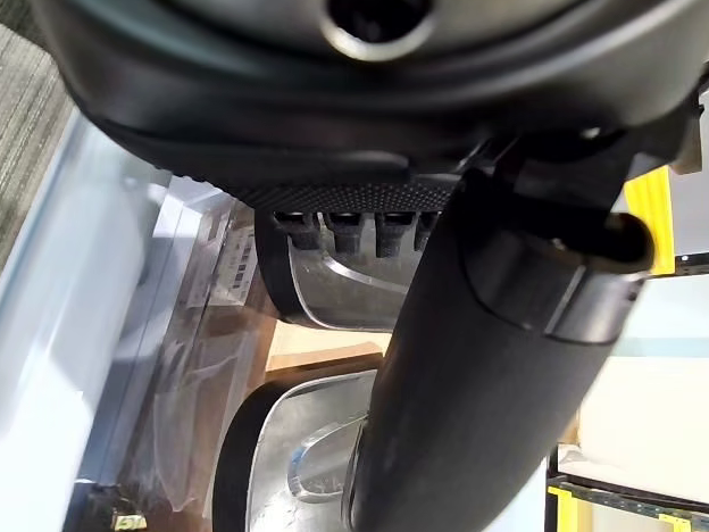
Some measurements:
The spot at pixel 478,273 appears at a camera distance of 57 mm.
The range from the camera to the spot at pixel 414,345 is 69 mm.
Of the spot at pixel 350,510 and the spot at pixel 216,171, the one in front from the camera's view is the spot at pixel 216,171.
